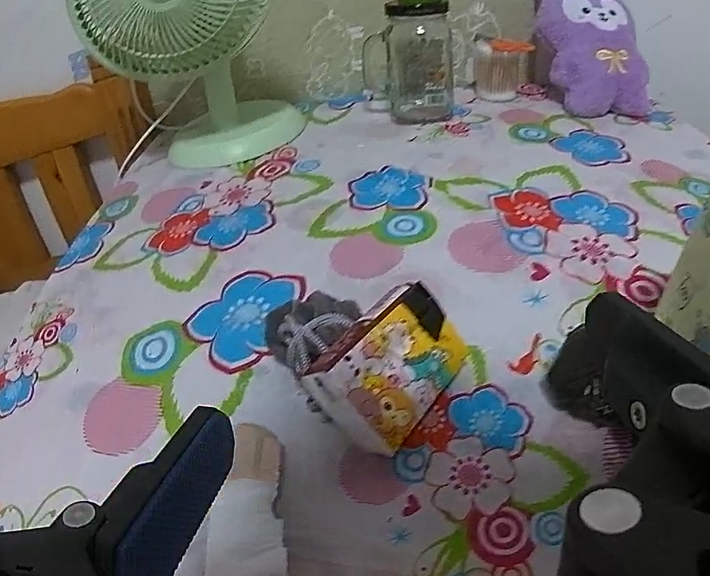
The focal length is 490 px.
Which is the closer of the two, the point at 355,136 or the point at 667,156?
the point at 667,156

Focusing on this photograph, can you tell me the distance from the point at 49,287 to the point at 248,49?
0.42 m

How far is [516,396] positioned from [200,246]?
280 millimetres

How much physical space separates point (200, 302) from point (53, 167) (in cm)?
54.3

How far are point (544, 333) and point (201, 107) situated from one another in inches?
23.14

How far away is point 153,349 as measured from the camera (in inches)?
12.04

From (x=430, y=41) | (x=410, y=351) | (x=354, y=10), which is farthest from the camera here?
(x=354, y=10)

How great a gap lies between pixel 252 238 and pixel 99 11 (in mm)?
281

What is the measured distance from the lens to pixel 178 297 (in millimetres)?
348

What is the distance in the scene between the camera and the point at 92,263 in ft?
1.32

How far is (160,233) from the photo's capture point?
1.396 ft

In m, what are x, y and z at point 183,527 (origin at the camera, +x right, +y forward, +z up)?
(-0.037, 0.088, -0.048)

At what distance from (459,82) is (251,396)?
545 mm

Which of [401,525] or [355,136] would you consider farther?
[355,136]

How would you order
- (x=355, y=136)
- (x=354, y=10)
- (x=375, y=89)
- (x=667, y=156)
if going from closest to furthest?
(x=667, y=156) < (x=355, y=136) < (x=354, y=10) < (x=375, y=89)

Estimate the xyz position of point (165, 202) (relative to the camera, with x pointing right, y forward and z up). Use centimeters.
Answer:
(-19.6, 47.5, 8.5)

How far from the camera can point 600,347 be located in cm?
9.2

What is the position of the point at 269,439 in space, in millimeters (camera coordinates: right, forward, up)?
(-43, 230, -73)

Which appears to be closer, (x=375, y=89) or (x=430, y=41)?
(x=430, y=41)

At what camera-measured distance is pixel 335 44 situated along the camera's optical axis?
2.024ft

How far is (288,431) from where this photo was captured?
24.7 cm

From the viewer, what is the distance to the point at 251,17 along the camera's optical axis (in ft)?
1.38

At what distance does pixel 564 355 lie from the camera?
221mm
